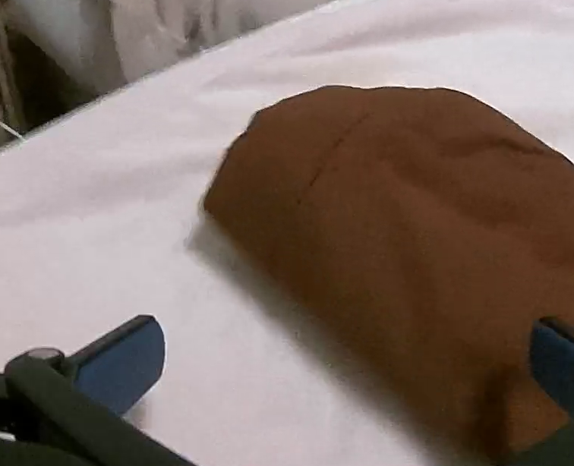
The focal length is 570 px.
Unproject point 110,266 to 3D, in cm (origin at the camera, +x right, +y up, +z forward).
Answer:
(-7.1, -1.4, 22.5)

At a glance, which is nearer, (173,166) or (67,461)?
(67,461)

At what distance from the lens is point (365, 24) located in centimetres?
34.8

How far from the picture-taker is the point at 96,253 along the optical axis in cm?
22.8

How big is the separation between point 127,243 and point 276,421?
97 mm

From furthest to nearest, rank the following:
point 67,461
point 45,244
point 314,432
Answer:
point 45,244 → point 314,432 → point 67,461

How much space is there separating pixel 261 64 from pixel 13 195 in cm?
15.4

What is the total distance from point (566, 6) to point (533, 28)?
0.194ft

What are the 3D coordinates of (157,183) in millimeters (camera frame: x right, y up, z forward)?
(-58, 22, 254)

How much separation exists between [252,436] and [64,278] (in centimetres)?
9.9

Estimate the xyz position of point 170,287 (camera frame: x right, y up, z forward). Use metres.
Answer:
(-0.045, -0.021, 0.219)

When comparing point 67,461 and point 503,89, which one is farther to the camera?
point 503,89

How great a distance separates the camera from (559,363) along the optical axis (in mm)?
120

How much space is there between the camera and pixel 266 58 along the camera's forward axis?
31.8 centimetres

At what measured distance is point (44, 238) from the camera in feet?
0.762

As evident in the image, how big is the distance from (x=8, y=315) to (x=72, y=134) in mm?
104

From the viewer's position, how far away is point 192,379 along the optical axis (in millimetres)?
195

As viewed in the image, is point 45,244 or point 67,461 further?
point 45,244

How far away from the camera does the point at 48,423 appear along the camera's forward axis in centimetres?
8.2

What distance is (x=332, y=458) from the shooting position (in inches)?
6.88

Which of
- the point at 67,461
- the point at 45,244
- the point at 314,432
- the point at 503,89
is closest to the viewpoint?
the point at 67,461

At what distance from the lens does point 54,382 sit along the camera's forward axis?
9.0 cm

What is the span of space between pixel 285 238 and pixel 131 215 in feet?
0.265
